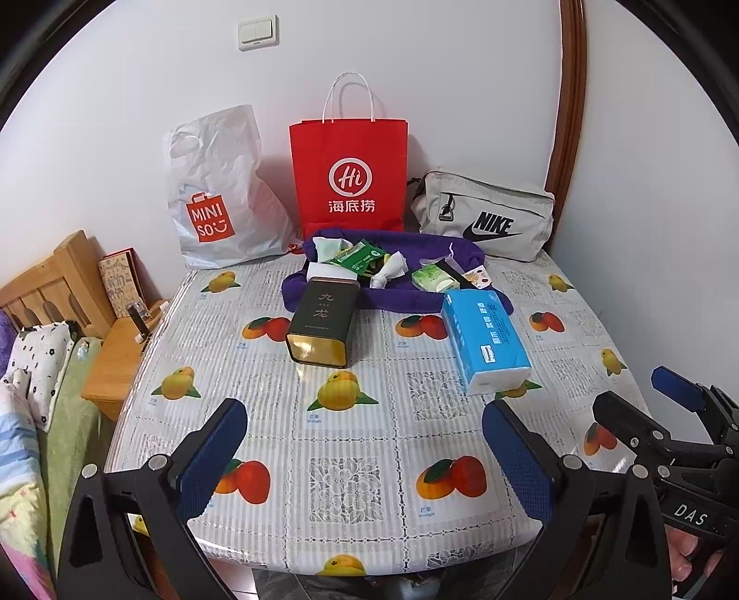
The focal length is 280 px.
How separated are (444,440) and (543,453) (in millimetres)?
265

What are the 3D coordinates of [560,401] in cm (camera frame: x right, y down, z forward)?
(29.0, 12.0, 33.4)

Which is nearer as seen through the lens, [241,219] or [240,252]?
[241,219]

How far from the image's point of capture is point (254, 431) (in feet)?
1.02

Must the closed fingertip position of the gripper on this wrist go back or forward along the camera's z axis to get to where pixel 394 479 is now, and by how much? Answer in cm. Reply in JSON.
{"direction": "forward", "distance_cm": 14.7}

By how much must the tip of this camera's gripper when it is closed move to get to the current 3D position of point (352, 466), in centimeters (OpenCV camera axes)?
(-1.4, 12.8, 15.8)

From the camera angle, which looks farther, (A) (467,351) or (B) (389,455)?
(A) (467,351)

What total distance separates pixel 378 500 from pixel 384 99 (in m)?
0.74

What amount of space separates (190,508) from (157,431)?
34.4cm

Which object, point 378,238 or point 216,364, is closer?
point 216,364

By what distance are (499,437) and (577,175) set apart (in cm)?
86.3

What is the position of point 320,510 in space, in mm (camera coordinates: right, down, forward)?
(-47, 201, 250)

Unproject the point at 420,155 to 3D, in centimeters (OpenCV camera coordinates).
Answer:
(13.9, -40.9, 60.5)

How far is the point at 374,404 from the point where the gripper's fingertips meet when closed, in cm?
22.8

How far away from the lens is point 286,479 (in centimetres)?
27.3

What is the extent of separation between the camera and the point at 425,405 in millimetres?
344

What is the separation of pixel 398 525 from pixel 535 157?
0.90 m

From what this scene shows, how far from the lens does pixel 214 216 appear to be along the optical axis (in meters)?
0.45

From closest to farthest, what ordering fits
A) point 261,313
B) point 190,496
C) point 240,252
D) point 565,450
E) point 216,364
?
1. point 190,496
2. point 565,450
3. point 216,364
4. point 261,313
5. point 240,252

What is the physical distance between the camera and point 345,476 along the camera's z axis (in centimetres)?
27.9

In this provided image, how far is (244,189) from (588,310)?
74.2cm

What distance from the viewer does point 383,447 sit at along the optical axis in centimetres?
30.5

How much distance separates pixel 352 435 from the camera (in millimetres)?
315

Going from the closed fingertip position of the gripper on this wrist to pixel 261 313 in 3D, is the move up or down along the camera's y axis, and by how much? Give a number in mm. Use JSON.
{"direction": "up", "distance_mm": 48}

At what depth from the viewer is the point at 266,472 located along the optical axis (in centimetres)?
27.7

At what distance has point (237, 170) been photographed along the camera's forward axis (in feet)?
1.35

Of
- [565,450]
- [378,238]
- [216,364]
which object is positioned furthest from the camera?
[378,238]
